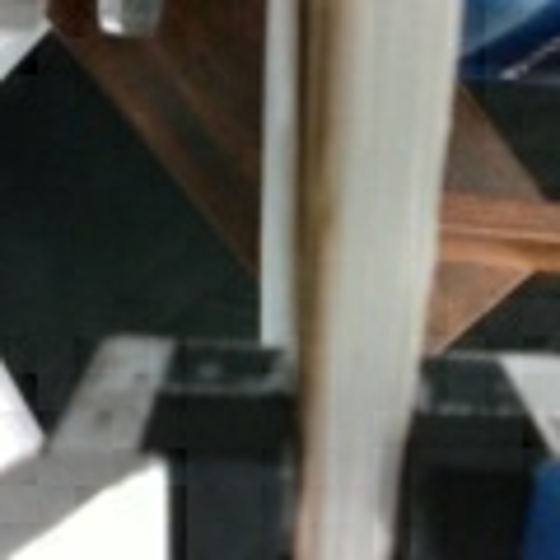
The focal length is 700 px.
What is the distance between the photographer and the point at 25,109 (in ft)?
1.891

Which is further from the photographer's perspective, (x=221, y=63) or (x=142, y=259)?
(x=142, y=259)

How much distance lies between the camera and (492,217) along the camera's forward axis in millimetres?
226

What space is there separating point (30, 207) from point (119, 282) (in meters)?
0.105

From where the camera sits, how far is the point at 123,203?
0.634 metres

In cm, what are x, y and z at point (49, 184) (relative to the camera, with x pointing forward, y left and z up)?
(64.5, 23.0, 10.7)

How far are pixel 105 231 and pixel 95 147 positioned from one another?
74 mm

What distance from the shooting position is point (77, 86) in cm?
61.9

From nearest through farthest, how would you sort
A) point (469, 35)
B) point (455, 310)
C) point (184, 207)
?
point (469, 35) → point (455, 310) → point (184, 207)

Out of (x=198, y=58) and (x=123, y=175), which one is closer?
(x=198, y=58)

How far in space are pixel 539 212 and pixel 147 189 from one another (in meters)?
0.460

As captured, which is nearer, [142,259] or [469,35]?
[469,35]

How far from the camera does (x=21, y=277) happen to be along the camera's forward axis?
674 millimetres

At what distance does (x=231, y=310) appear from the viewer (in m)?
0.649

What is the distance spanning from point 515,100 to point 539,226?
0.316 m

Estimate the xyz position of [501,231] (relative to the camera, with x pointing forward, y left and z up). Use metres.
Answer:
(0.229, -0.064, 0.023)

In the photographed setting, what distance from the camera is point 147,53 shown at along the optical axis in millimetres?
378

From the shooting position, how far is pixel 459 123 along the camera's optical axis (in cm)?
39.7

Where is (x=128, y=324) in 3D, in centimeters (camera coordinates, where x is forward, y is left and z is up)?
(66.4, 16.4, -2.1)

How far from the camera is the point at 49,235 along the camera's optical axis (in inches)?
25.85

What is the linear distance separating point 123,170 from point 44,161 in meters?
0.075

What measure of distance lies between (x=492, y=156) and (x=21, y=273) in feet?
1.524

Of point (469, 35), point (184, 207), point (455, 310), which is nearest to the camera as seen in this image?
point (469, 35)
